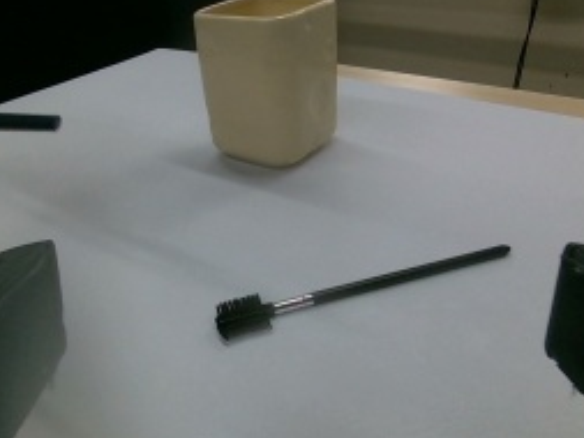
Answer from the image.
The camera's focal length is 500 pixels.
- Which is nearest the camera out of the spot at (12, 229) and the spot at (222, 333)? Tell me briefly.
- Going with the spot at (222, 333).
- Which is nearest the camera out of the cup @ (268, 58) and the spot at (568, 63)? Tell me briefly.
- Going with the cup @ (268, 58).
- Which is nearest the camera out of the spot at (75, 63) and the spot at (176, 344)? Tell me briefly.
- Going with the spot at (176, 344).
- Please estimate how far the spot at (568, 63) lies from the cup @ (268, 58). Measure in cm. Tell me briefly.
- 131.4 cm
